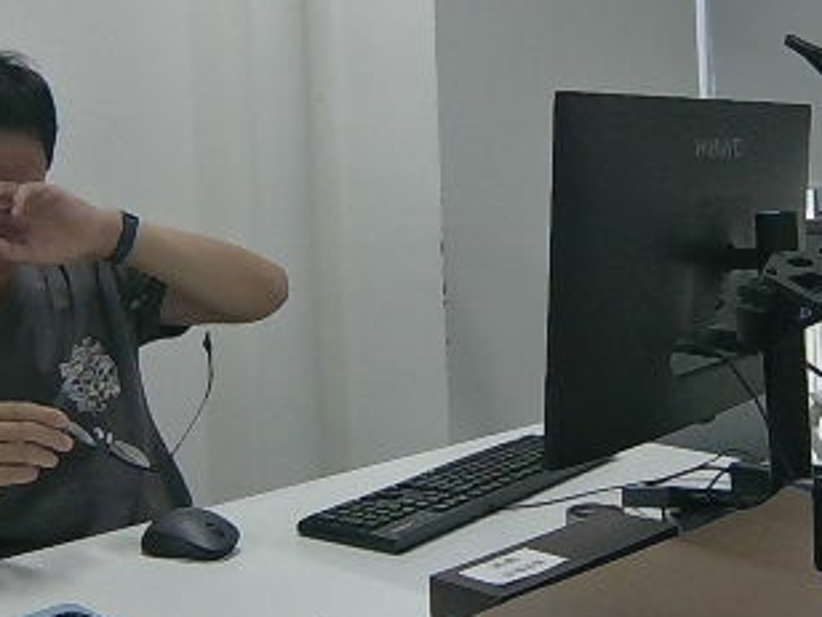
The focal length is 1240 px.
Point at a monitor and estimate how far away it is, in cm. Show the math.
Location: (665, 182)
Edges: (671, 434), (682, 98)
Size in pixels = sqrt((682 - 671)^2 + (434 - 98)^2) = 336 px
Physical size ≈ 31.9 cm
Depth = focal length * physical size / size in pixels = 1240 * 31.9 / 336 = 117.7 cm
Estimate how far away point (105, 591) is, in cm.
115.8
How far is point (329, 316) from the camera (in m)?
2.70
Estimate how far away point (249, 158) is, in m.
2.73
